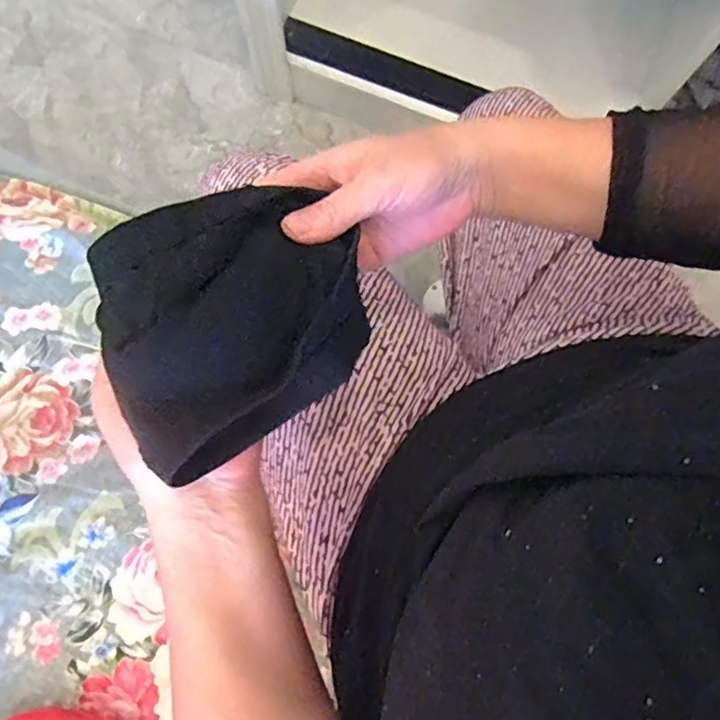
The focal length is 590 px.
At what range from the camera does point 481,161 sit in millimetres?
328

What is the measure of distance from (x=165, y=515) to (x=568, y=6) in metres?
1.09

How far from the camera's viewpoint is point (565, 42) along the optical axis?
1023 millimetres

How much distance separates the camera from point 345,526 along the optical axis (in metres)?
0.39

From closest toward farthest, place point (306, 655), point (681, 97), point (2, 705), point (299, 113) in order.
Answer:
point (306, 655) → point (2, 705) → point (681, 97) → point (299, 113)

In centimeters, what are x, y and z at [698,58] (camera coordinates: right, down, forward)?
(50.1, -44.6, 87.6)

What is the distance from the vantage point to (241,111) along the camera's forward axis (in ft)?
3.58

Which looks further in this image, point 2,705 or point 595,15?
point 595,15

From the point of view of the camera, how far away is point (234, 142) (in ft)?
3.59

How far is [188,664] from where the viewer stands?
269 mm

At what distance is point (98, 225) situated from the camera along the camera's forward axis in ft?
1.76

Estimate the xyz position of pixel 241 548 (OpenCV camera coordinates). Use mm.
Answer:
(-57, 91, 284)

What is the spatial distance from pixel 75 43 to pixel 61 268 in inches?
33.07

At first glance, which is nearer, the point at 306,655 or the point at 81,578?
the point at 306,655

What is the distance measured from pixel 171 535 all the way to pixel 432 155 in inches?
9.18

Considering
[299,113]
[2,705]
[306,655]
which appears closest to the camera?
[306,655]

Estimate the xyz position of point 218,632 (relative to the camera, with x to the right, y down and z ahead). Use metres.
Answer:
(-0.065, 0.125, 0.272)

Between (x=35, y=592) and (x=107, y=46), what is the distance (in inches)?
40.69

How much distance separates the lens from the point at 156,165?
3.511 ft

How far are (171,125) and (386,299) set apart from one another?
778 mm

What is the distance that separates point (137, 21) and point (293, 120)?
34.8 cm

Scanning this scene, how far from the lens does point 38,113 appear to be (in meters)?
1.08

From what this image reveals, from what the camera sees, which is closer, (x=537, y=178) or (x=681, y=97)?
(x=537, y=178)
